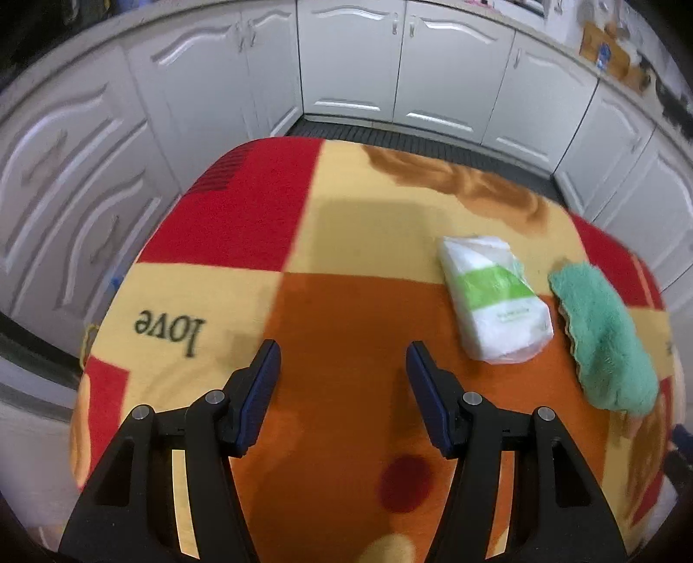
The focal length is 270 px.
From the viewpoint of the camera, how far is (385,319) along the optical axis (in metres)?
0.144

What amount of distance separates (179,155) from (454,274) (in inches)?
25.63

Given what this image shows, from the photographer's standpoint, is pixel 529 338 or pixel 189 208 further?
pixel 189 208

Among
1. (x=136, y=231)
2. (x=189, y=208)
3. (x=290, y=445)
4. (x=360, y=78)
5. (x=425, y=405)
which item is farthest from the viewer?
(x=360, y=78)

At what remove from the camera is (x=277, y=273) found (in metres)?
0.159

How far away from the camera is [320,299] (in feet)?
0.494

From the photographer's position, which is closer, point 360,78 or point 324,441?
point 324,441

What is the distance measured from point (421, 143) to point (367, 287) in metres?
1.228

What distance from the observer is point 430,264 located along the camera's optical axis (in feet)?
0.532

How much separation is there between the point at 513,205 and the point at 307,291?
18.7cm

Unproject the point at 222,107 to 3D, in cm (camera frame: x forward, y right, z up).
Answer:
(58.1, -34.3, 50.0)

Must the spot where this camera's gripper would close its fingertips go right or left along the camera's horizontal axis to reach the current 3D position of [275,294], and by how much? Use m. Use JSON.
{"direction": "left", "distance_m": 0.039}

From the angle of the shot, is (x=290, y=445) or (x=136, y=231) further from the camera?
(x=136, y=231)

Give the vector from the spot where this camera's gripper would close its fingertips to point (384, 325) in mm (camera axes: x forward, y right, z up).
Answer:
(12, 23, 12)

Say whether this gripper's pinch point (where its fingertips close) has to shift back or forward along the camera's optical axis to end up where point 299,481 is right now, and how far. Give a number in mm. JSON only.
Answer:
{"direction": "back", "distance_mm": 29}

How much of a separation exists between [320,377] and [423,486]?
0.079 meters

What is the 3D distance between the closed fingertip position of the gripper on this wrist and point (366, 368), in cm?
1.5

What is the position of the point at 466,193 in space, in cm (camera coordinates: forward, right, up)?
(19.5, 10.1, 7.4)

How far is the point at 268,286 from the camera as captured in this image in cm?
15.4

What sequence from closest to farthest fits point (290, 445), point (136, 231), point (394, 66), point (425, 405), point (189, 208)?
point (425, 405), point (290, 445), point (189, 208), point (136, 231), point (394, 66)

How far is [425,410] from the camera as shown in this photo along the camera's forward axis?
0.087 meters

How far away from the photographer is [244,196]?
0.194 m

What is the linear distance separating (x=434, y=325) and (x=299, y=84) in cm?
132.1

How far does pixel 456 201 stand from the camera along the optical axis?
19.0cm

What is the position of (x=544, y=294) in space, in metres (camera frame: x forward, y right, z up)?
(0.150, 0.143, -0.008)

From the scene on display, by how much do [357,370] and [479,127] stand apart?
1.339m

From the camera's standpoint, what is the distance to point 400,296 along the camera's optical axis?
0.151m
